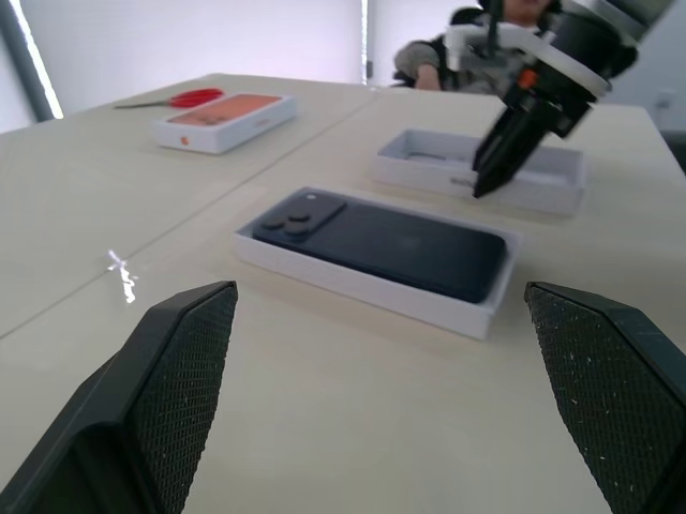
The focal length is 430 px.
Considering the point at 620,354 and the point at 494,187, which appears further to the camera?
the point at 494,187

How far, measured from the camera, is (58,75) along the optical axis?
871 mm

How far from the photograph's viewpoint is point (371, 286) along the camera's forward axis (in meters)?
0.24

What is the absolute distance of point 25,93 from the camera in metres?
0.83

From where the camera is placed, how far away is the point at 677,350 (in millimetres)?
66

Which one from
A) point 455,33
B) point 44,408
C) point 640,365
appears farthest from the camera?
point 455,33

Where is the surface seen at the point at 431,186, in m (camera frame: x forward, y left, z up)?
(0.372, -0.079, 0.064)

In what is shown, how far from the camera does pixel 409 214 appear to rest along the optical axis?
293mm

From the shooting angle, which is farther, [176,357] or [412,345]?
[412,345]

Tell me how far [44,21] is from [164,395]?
42.48 inches

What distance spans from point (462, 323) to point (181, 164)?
0.35 m

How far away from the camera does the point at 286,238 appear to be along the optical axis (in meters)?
0.27

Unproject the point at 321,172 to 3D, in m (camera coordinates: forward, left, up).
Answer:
(0.412, 0.021, 0.084)

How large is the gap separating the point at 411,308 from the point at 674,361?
0.558ft

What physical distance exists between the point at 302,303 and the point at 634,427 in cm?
19.7

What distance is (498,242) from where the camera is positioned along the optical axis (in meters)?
0.26

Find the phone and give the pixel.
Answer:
(391, 241)

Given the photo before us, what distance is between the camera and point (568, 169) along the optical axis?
38.5 cm
